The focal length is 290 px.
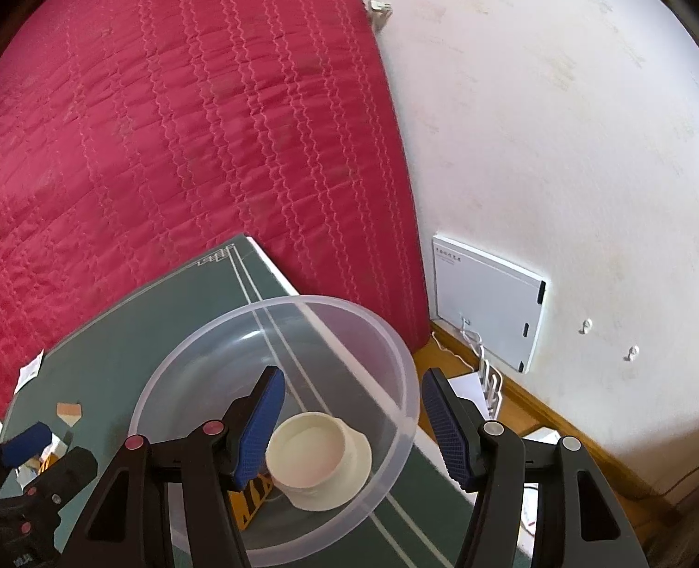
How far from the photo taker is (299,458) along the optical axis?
137mm

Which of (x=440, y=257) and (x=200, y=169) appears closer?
(x=200, y=169)

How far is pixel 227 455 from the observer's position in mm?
64

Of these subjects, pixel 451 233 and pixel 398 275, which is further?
pixel 398 275

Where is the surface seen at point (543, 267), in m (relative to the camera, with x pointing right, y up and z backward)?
(0.449, 0.044, -0.552)

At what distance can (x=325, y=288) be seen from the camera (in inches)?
30.90

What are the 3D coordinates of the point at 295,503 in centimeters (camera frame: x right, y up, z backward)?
(-3.0, -12.2, -12.3)

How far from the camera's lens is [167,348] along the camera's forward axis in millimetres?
300

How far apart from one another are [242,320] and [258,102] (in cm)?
54.1

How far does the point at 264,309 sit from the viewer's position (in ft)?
0.872

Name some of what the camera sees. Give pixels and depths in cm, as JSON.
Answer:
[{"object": "white wall panel", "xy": [485, 303], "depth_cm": 77.0}]

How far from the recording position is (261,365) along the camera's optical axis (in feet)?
0.797

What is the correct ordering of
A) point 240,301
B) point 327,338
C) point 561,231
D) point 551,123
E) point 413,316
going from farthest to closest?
point 413,316
point 561,231
point 551,123
point 240,301
point 327,338

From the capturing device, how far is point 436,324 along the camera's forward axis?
1.065 metres

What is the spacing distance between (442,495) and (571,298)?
60.0 centimetres

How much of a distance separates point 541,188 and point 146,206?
0.845 meters

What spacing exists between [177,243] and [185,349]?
43.5 centimetres

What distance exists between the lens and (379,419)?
0.176 m
